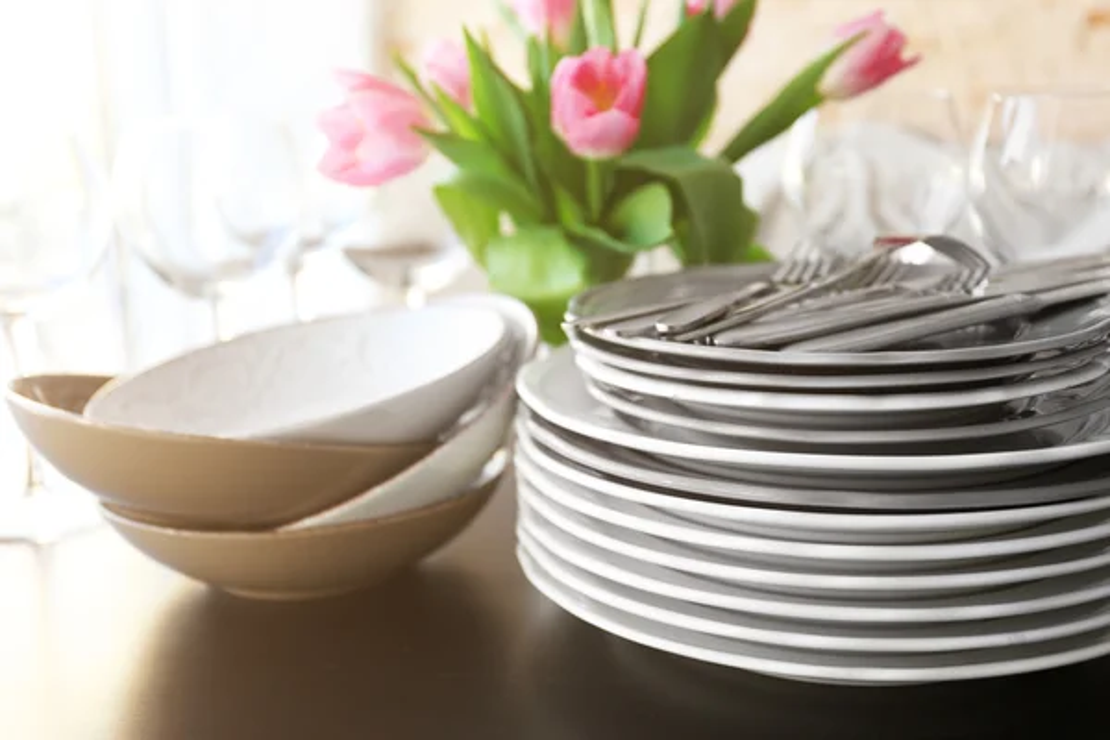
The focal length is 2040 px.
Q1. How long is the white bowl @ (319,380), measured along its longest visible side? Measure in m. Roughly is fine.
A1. The maximum extent of the white bowl @ (319,380) is roughly 0.20 m.

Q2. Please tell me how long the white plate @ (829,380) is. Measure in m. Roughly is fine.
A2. In real life, the white plate @ (829,380) is about 0.20 m long.

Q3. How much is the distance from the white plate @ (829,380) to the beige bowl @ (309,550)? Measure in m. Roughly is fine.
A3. Measured in 3D, the distance from the white plate @ (829,380) to the beige bowl @ (309,550) is 0.24 m.

